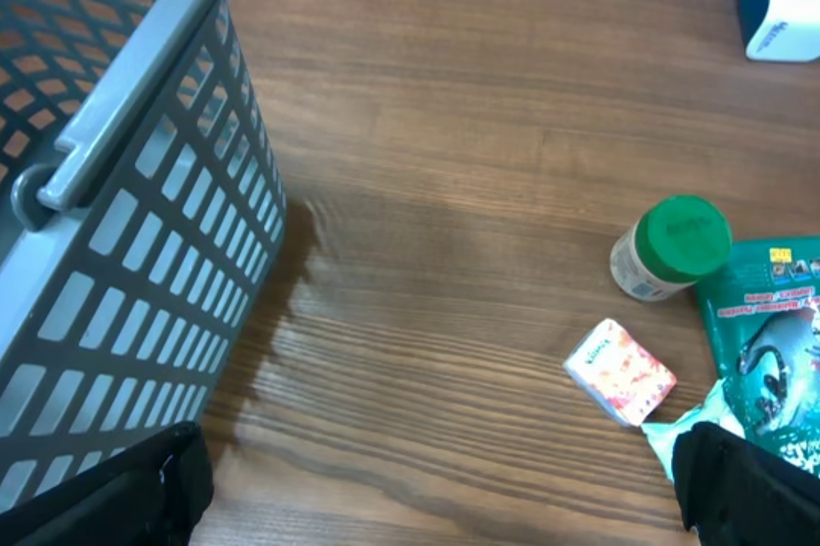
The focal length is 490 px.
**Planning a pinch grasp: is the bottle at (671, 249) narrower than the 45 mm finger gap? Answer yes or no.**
No

